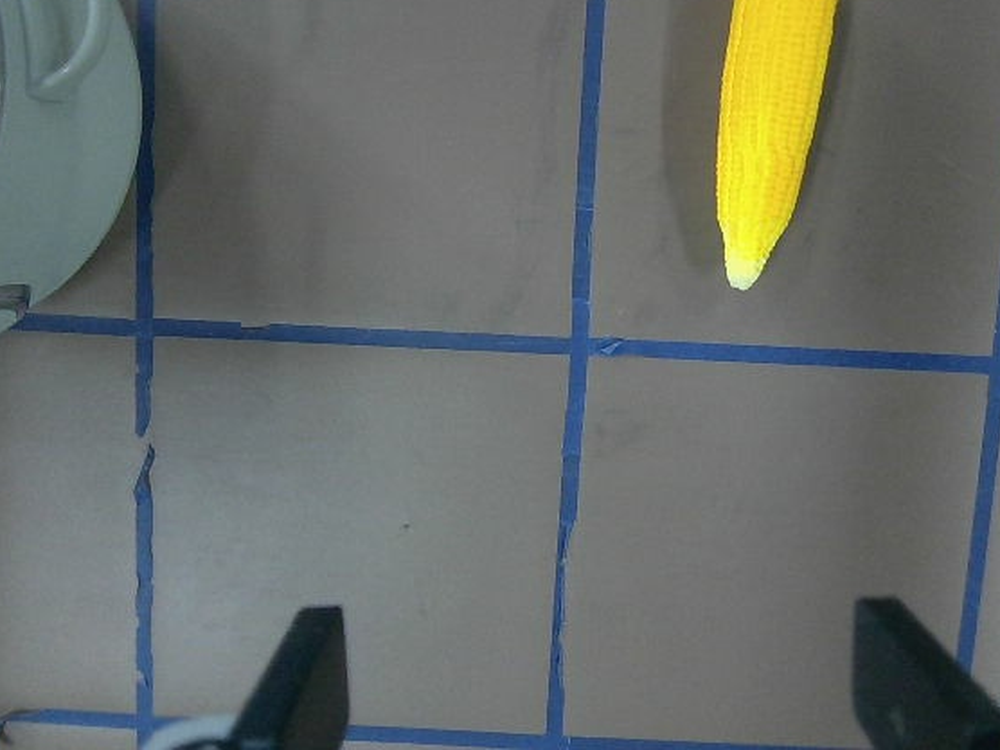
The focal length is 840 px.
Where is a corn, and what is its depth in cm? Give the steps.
Position in the image: (777, 83)
Edge pixels: (722, 91), (820, 104)
Span in pixels = sqrt((820 - 722)^2 + (104 - 91)^2) = 99 px
Actual span ≈ 4.8 cm
Distance from the camera = focal length * actual span / span in pixels = 840 * 4.8 / 99 = 40.7 cm
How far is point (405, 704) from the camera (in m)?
0.49
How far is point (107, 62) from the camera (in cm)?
38.0
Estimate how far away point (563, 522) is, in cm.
47.6
